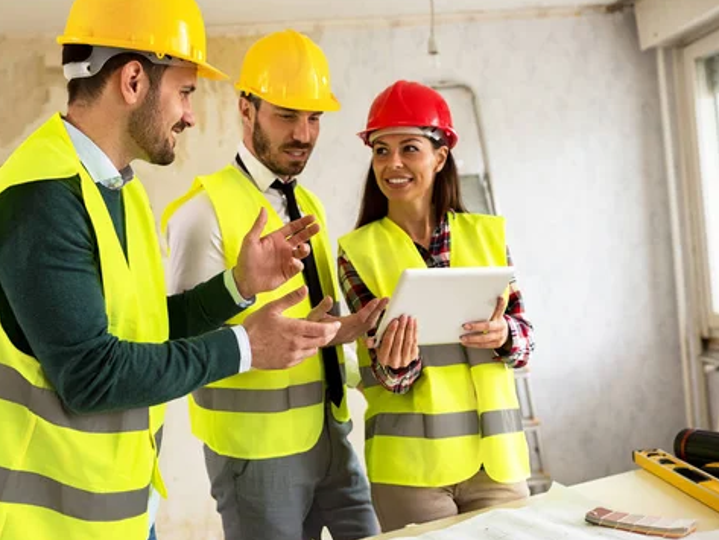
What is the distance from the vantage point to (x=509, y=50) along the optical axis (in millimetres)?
4101

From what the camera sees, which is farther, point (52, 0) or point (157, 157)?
point (52, 0)

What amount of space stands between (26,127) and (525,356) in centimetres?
310

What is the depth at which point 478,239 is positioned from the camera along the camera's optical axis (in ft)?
6.66

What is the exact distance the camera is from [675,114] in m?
4.17

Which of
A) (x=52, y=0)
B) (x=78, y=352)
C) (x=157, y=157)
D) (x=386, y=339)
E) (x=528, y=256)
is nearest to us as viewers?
(x=78, y=352)

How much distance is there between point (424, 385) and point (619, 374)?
272 centimetres

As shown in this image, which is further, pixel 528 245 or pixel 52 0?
pixel 528 245

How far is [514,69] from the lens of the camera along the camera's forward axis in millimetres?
4106

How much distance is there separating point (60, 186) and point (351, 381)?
1160 millimetres

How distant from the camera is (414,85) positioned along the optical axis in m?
2.06

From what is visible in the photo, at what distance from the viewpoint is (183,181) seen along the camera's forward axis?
3.92 meters

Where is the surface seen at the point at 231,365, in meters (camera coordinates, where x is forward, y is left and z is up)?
(1.30, 0.23, -0.17)

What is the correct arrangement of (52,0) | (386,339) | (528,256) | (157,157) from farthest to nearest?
(528,256)
(52,0)
(386,339)
(157,157)

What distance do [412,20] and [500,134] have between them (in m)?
0.79

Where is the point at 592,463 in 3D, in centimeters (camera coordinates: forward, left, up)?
(417, -130, -108)

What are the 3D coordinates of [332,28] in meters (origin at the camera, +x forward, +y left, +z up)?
(3.99, 0.15, 1.32)

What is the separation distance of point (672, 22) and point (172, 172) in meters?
2.70

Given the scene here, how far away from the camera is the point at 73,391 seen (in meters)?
1.16

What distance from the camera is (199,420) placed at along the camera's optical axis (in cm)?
195

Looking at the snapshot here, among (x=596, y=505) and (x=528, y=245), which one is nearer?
(x=596, y=505)

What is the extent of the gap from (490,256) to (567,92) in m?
2.49

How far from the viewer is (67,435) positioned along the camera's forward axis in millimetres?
1206
